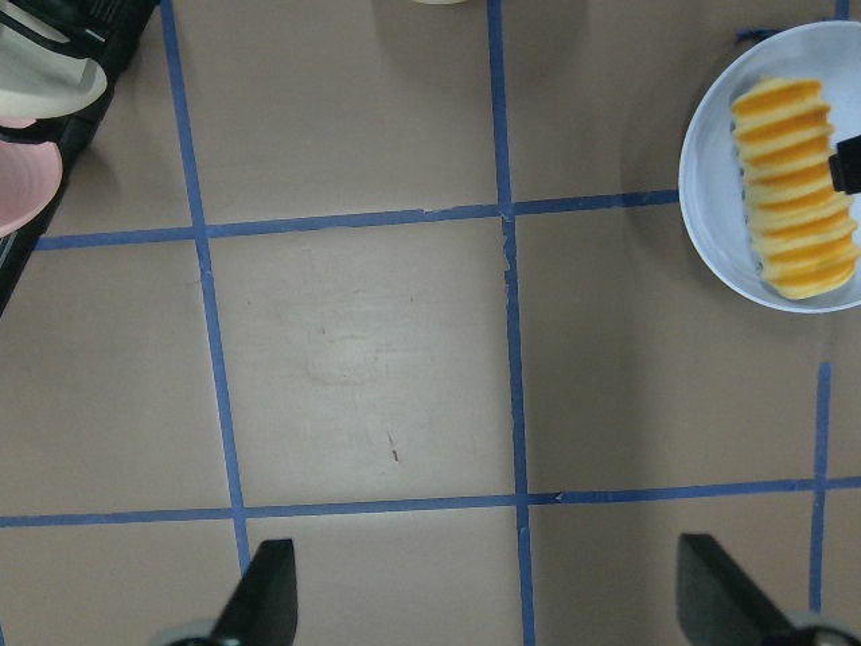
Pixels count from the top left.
<question>How far to the left or right of where the gripper is pointing is the bread?</question>
<answer>23.8 centimetres right</answer>
<question>How far above or below the gripper's pointing line does the bread sit in the in-hand camera?</question>
<answer>9.3 centimetres up</answer>
<question>From the tips of the fingers, how far forward along the approach axis is the bread?</question>
<answer>28.0 centimetres</answer>
